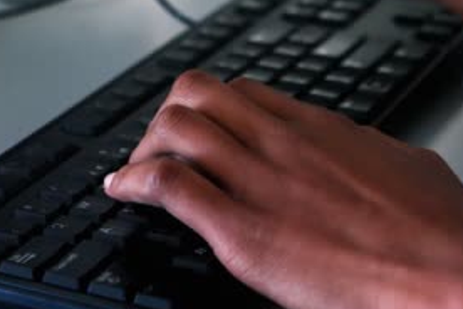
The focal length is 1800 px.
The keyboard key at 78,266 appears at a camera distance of 0.634m.
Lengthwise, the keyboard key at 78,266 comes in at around 0.026m.
